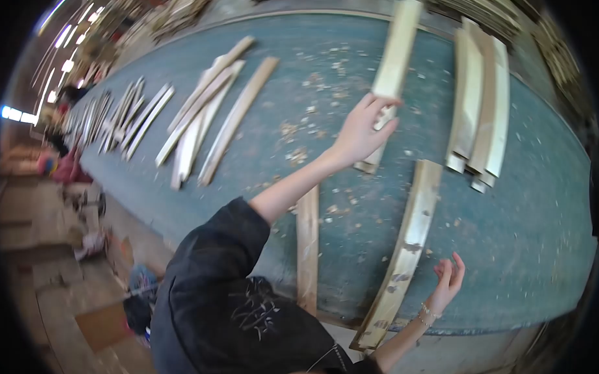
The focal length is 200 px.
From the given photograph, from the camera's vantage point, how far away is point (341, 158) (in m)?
0.283

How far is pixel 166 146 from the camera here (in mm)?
565

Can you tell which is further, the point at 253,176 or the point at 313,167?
the point at 253,176

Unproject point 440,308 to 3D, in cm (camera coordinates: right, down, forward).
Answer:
(25.4, 21.7, 24.0)

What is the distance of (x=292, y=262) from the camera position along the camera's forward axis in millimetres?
461

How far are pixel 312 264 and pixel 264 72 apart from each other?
20.49 inches

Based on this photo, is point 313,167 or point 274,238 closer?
point 313,167

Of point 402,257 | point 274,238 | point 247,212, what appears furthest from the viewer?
point 274,238

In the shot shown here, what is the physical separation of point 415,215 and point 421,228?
1.15 inches

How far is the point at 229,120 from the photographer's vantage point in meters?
0.520

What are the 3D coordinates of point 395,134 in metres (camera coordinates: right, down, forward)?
(0.220, -0.122, 0.414)

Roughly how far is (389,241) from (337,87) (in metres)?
0.393

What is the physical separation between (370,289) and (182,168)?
0.633 meters

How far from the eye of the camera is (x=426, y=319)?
248 mm

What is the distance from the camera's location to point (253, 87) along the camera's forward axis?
0.505m

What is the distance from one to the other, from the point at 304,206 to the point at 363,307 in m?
0.282

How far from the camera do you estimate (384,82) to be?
331 mm

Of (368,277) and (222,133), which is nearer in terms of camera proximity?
(368,277)

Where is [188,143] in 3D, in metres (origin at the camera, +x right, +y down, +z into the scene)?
(-0.348, -0.139, 0.548)

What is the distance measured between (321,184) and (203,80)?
0.508 m

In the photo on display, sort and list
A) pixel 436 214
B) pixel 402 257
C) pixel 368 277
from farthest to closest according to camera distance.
1. pixel 368 277
2. pixel 436 214
3. pixel 402 257

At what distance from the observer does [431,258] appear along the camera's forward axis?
0.382 metres

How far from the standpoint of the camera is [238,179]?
1.703 ft
